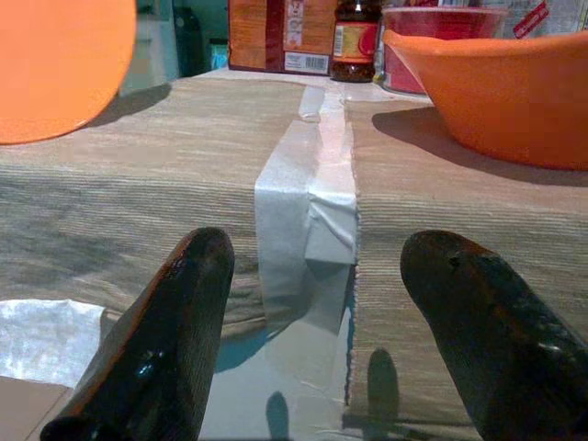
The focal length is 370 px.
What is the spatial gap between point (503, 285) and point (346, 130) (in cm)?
18.3

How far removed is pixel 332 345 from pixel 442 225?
0.111 m

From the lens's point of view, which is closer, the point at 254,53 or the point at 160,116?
the point at 160,116

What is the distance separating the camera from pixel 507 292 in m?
0.067

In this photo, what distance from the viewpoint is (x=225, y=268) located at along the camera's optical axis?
0.093 m

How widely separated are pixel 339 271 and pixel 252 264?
41mm

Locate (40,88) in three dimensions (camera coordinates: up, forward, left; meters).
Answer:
(0.081, 0.241, 0.165)

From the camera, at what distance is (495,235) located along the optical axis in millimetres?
146

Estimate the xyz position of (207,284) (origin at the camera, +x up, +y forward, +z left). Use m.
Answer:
(-0.015, 0.078, 0.018)

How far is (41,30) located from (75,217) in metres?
0.152

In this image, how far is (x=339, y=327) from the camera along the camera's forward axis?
0.210 meters

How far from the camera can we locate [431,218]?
0.487ft

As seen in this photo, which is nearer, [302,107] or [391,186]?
[391,186]

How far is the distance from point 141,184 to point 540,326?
0.155 meters

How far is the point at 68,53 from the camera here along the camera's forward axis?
0.247 m

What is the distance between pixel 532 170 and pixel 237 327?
171mm

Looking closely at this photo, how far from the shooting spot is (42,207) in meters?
0.182

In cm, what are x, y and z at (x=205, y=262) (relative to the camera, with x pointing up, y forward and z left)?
(-1.0, 8.0, 1.9)

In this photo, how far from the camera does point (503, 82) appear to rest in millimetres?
154

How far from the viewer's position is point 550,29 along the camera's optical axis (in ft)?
1.349

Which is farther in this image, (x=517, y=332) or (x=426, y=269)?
(x=426, y=269)

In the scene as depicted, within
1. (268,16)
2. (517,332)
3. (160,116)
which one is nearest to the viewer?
(517,332)

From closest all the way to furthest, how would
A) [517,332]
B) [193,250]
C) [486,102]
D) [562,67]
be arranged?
[517,332] → [193,250] → [562,67] → [486,102]
